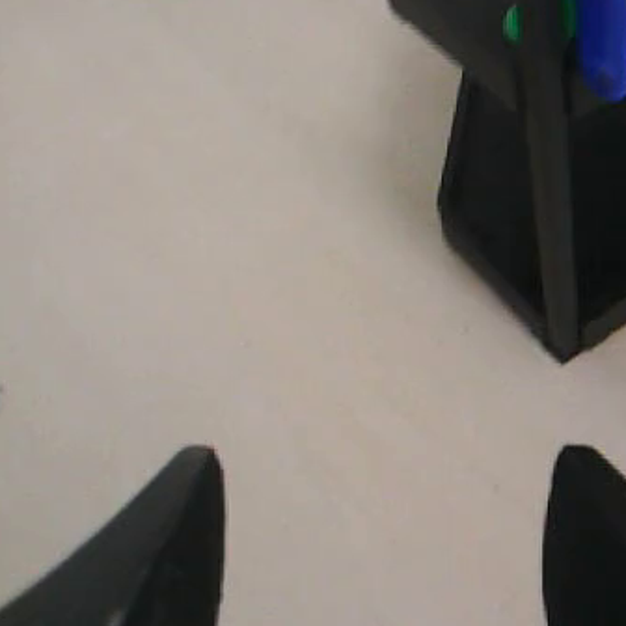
The black rack at (589, 207) is positioned to the gripper's right.
Only counting the approach direction, the black rack at (589, 207) is forward of the fingertip plane by 0.348 meters.
